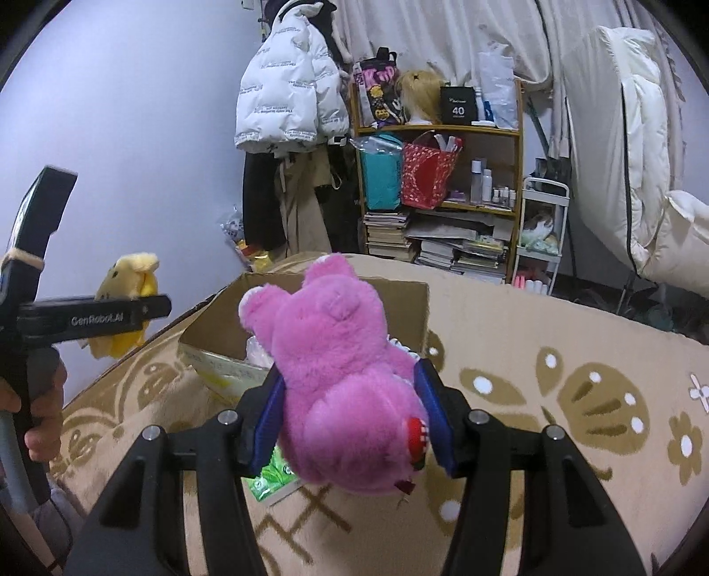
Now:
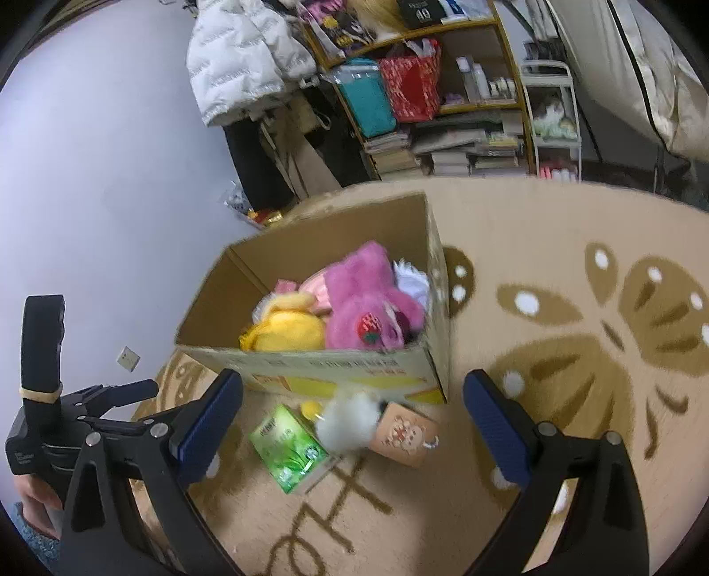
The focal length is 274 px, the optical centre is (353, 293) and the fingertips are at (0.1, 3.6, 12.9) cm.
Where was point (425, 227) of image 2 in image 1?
[424, 312]
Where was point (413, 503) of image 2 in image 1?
[372, 525]
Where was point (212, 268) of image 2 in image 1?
[226, 287]
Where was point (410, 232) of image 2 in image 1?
[408, 313]
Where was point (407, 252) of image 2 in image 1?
[399, 329]
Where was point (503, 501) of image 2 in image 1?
[448, 530]
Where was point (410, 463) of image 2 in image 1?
[373, 490]
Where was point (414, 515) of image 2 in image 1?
[371, 536]
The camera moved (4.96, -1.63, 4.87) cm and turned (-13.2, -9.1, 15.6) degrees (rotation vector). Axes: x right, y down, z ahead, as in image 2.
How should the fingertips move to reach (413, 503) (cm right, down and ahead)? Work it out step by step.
In image 1: (372, 525)
Lens distortion: too large to triangulate
Estimated depth ~ 16.2 cm
Right of the camera ~ 4.7 cm
Down from the camera ~ 16.2 cm
From the fingertips = (right, down, depth) - fingertips = (4.7, 16.2, 16.2) - (0.1, 3.6, 12.9) = (4.6, 12.6, 3.3) cm
If I closed now, would that point be between the fingertips? no
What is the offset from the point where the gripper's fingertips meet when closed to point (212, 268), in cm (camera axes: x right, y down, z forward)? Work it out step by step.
In image 1: (226, 287)
Lens distortion: too large to triangulate
Estimated depth ~ 28.9 cm
Right of the camera ~ -16.5 cm
Down from the camera ~ -3.0 cm
From the fingertips = (right, down, depth) - fingertips = (-16.5, -3.0, 28.9) - (0.1, 3.6, 12.9) = (-16.6, -6.6, 16.0) cm
If I closed now, would that point be between the fingertips? no
